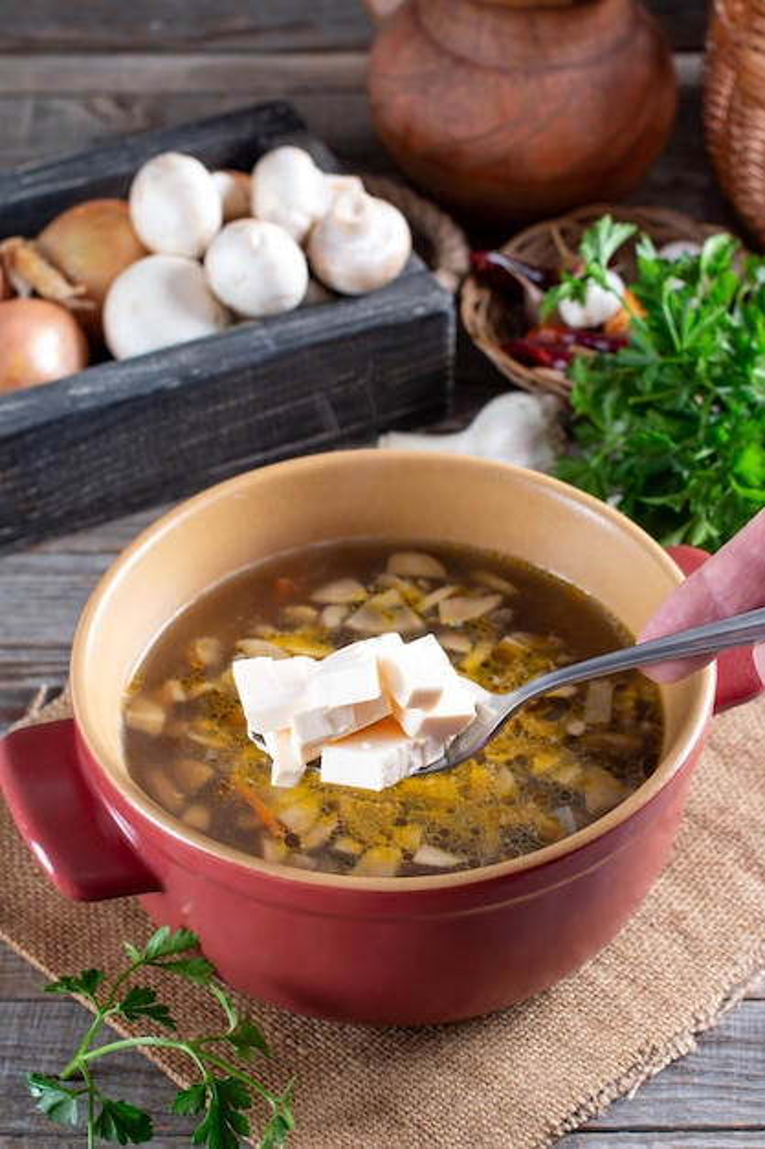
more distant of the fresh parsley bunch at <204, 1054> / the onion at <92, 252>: The onion.
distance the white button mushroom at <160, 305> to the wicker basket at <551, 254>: 21.9 cm.
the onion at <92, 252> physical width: 6.3 cm.
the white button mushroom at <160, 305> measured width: 5.0 cm.
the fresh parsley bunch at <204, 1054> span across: 7.5 cm.
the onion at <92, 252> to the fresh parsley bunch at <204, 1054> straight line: 43.9 cm.
